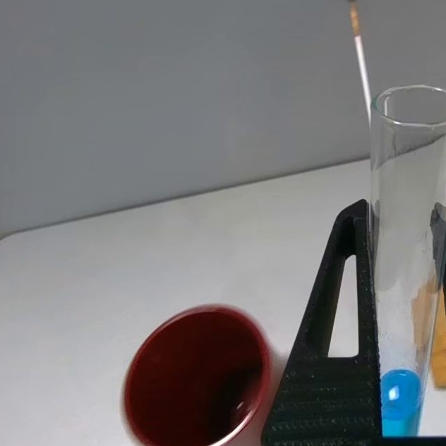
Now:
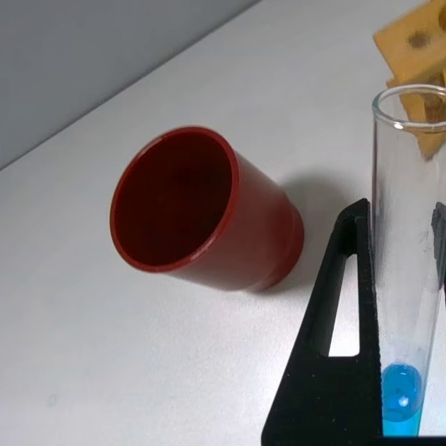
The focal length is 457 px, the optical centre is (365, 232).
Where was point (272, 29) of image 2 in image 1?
[321, 200]
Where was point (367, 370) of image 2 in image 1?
on the gripper
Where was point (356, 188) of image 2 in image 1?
hidden
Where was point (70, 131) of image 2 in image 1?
[98, 221]
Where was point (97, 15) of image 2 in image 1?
[173, 145]
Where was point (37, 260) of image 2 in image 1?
[13, 344]
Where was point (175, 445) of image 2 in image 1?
out of view
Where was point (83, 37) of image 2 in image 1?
[151, 156]
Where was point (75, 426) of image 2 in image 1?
out of view
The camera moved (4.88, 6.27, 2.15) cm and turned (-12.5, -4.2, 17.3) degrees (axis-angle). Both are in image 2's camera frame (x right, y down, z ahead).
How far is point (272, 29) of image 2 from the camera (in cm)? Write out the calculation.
Match in image 1: (321, 200)
Lens distortion: small
Corrected for the turn = (321, 200) rotated by (12.5, 4.2, -17.3) degrees = (330, 109)
Shift in y = 109 − 29 = 80 px
Pixels from centre = 109 − 232 = -123 px
Depth = (focal length × move down − pixels from centre × move ahead) ÷ shift = (457 × 6.27 − (-123) × 2.15) ÷ 80 = (2865.39 − (-264.45)) ÷ 80 = 3129.84 ÷ 80 = 39.1 cm
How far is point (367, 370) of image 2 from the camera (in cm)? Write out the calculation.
Match in image 1: it moves with the camera, so can't triangulate
Depth ≈ 8.1 cm
